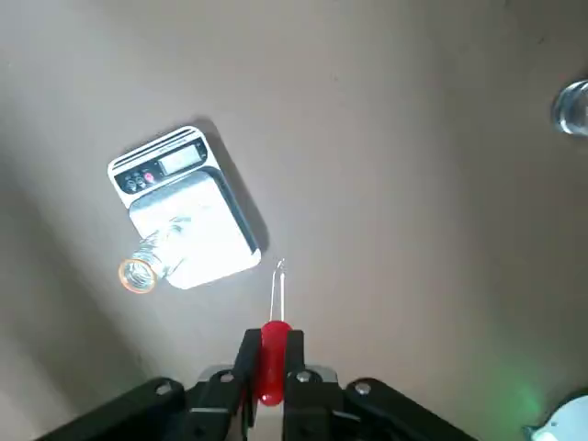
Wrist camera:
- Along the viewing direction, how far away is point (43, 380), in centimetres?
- It's 64.8 cm away.
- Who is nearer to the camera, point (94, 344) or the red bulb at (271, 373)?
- The red bulb at (271, 373), by the look of it.
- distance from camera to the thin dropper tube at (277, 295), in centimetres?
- It's about 53.0 cm away.
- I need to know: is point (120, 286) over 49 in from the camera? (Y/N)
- N
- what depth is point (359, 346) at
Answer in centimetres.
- 54.6 cm.
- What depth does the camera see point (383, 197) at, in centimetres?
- 46.1 cm or so.
